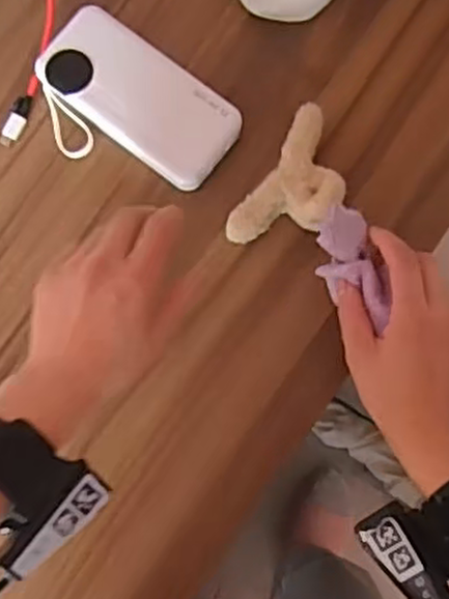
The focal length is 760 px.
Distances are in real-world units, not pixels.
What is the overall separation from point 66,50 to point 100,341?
0.764ft

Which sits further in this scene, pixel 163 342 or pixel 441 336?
pixel 163 342

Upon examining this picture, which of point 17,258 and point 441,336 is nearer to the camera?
point 441,336

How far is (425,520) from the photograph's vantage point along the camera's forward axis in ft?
1.465

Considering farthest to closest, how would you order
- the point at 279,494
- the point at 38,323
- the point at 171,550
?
the point at 279,494, the point at 171,550, the point at 38,323

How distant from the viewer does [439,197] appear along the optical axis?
21.72 inches

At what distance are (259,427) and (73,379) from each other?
0.161 metres

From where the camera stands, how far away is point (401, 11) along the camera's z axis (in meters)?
0.574

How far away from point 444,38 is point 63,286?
34.9cm

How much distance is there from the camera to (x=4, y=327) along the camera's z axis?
0.547 meters

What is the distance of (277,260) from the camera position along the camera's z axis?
0.551 metres

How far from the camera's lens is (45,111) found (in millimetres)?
564

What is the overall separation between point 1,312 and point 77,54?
0.193 meters

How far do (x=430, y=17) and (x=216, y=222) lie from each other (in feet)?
0.760

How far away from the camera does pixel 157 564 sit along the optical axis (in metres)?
0.528

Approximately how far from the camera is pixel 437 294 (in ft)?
1.545

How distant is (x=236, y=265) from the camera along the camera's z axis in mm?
550

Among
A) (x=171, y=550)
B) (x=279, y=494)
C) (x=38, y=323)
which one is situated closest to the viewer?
(x=38, y=323)

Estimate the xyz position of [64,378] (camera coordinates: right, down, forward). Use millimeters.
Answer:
(-89, 44, 431)

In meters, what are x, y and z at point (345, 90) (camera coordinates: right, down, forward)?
(0.092, -0.158, 0.567)

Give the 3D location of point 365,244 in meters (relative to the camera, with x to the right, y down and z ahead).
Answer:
(0.093, -0.037, 0.496)

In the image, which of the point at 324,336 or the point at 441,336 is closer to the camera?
the point at 441,336

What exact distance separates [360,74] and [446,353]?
0.763ft
